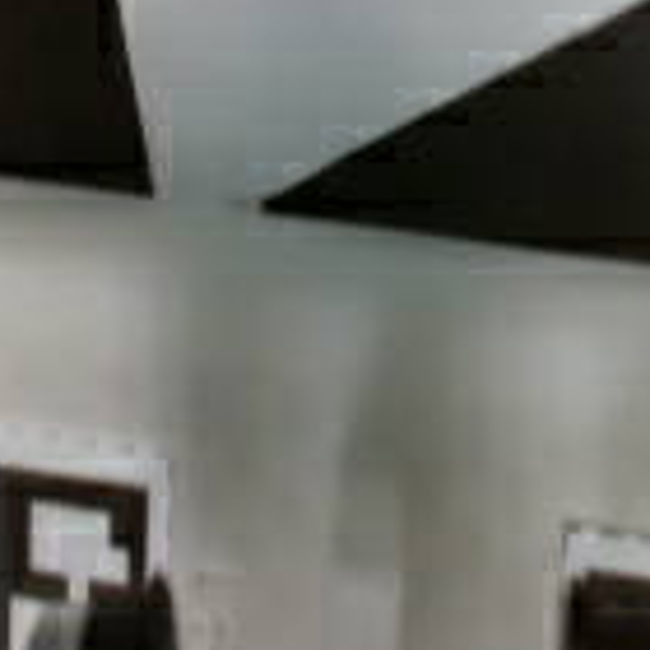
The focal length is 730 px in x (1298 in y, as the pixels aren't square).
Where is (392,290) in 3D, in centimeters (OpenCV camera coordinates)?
(0.8, -0.2, 8.8)

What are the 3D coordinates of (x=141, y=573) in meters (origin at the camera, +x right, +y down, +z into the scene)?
(-0.023, 0.017, 0.093)

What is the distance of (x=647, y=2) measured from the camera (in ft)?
0.306

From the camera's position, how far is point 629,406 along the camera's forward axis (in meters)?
0.087

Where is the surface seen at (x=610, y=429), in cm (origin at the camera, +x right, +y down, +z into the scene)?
(3.4, 0.7, 8.7)

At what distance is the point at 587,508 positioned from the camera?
0.088 m

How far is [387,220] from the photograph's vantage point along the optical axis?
0.099m

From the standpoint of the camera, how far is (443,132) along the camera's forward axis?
3.82 inches

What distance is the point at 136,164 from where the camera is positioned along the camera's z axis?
3.95 inches

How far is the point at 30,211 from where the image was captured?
91 millimetres

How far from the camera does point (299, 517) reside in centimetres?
9.1

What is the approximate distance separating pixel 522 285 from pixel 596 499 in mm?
17

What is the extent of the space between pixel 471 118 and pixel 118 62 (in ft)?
0.157

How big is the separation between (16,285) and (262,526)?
0.034m

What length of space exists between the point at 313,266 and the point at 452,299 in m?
0.017

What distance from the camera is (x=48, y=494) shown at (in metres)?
0.093

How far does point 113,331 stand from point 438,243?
41 mm
